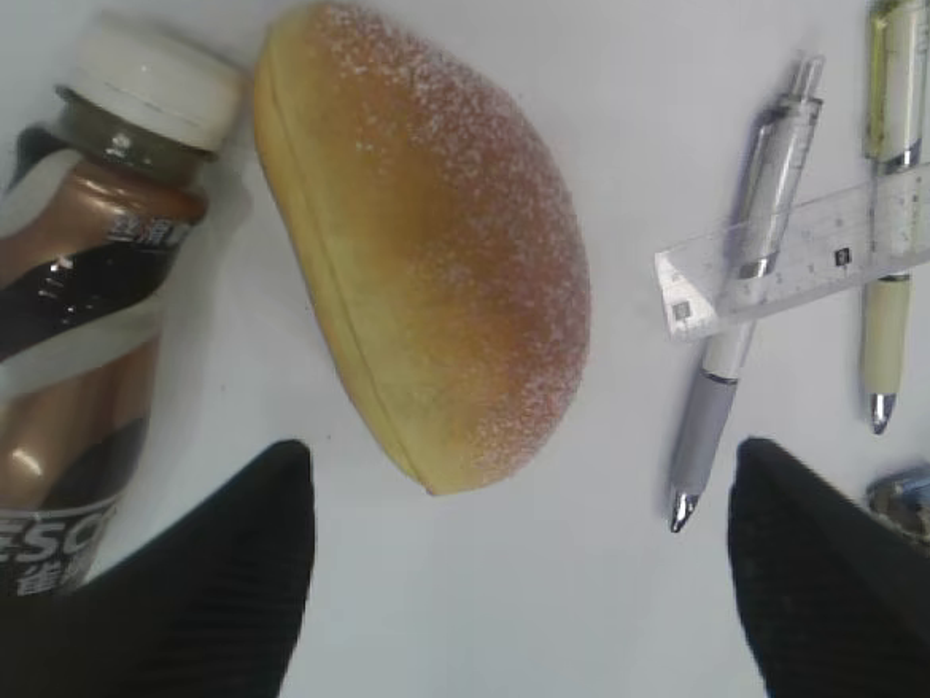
[request] is it lined up with the bread within 0.03 m or not
[reply] no
[request] Measured only along the gripper's pointing direction, how far away from the fingertips is the bread?
[reply] 0.046 m
